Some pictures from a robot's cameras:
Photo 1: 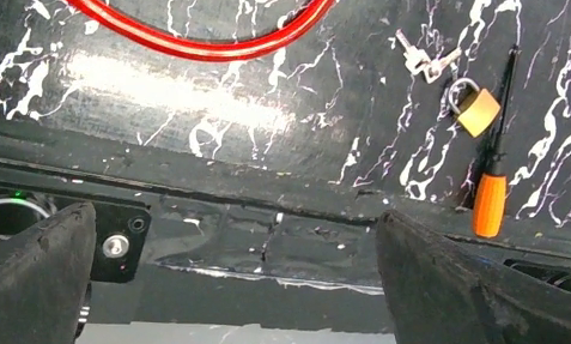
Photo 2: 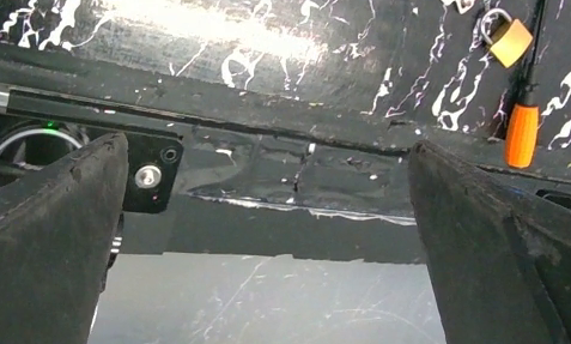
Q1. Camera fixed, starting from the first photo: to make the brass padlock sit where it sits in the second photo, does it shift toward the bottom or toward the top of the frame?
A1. Toward the top

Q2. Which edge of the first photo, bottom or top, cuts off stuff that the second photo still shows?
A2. Bottom

